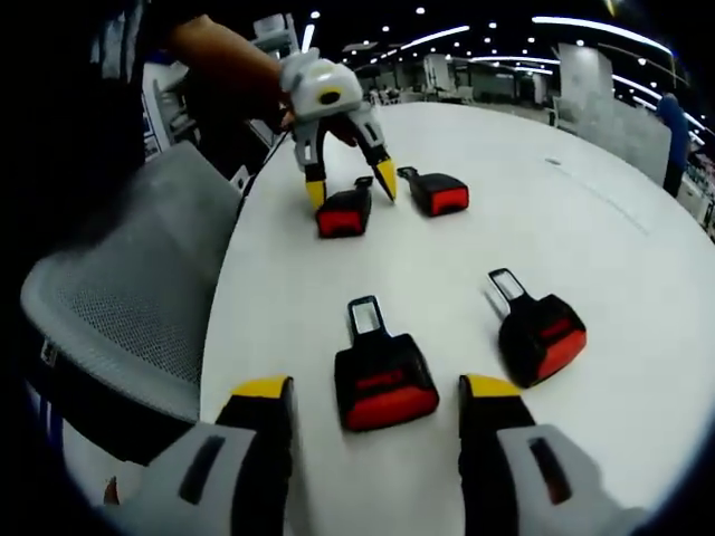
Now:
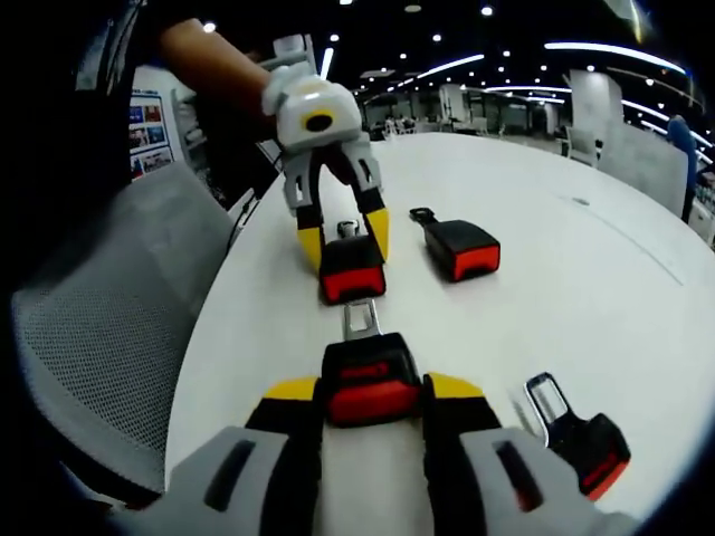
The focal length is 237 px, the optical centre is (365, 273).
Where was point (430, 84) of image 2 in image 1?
[414, 54]
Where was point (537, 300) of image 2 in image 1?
[501, 229]
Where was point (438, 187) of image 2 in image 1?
[421, 150]
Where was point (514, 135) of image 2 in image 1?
[501, 104]
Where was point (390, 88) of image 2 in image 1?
[373, 60]
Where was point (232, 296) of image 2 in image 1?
[250, 245]
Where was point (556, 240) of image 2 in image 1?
[523, 189]
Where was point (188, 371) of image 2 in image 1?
[217, 307]
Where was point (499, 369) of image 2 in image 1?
[470, 271]
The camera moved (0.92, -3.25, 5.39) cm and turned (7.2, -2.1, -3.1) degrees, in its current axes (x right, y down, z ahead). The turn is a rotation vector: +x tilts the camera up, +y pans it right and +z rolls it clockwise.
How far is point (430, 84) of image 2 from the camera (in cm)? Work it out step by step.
Same point in image 1: (414, 54)
Lens distortion: too large to triangulate
Depth ≈ 433.7 cm
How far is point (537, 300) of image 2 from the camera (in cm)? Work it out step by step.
Same point in image 1: (501, 229)
Lens distortion: too large to triangulate
Depth ≈ 14.9 cm
